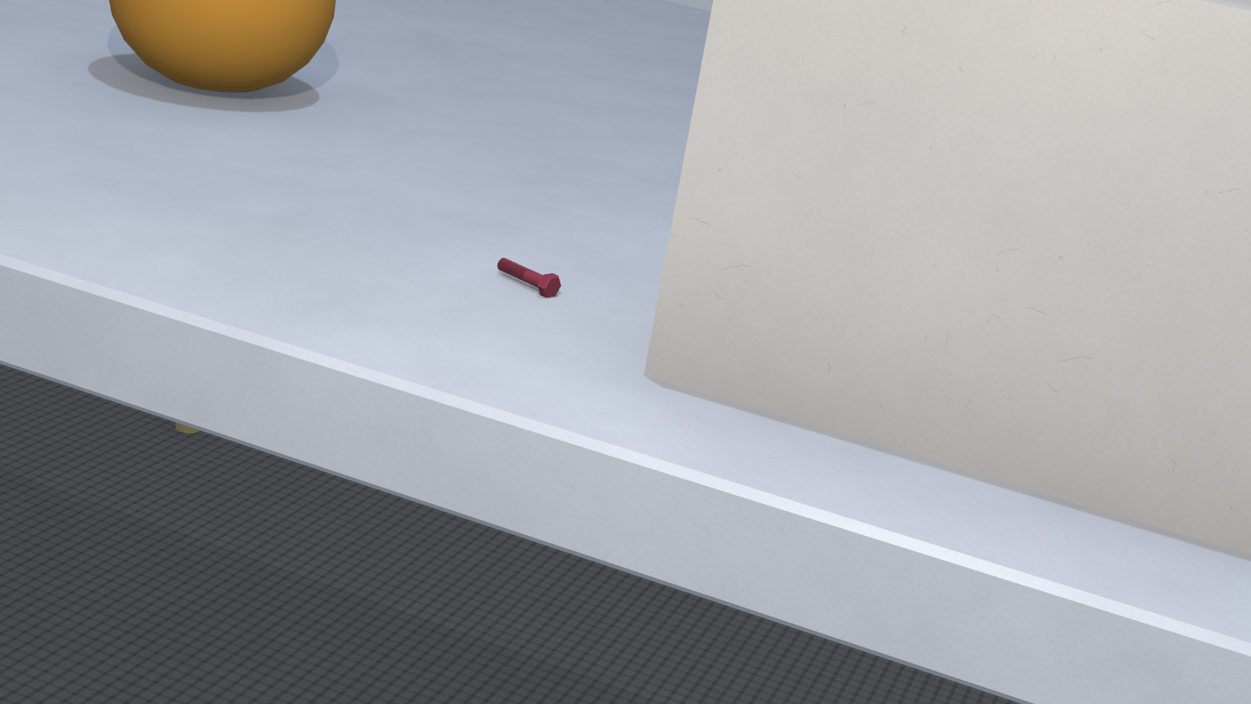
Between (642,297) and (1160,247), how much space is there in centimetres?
16.5

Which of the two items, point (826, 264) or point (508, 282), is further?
point (508, 282)

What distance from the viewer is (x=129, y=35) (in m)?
0.65

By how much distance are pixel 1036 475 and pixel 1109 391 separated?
27 millimetres

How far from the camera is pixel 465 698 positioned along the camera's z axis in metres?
1.58

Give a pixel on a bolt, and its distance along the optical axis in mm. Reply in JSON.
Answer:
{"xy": [532, 277], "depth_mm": 507}

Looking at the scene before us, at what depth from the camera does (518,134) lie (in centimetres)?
68.8

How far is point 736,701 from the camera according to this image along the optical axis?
165.8 cm

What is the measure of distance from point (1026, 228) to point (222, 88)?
1.137ft

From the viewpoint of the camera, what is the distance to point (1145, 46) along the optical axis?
395 millimetres

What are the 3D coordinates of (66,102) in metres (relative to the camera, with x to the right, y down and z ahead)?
(-0.193, -0.086, 0.618)

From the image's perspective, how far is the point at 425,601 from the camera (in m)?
1.74

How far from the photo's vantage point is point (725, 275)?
0.44 m

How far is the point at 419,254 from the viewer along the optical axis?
52.3 cm

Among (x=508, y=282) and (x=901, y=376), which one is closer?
(x=901, y=376)

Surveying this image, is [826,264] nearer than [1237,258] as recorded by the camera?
No

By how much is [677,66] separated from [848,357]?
46.8 cm

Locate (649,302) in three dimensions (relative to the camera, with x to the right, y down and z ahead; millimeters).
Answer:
(7, -14, 517)
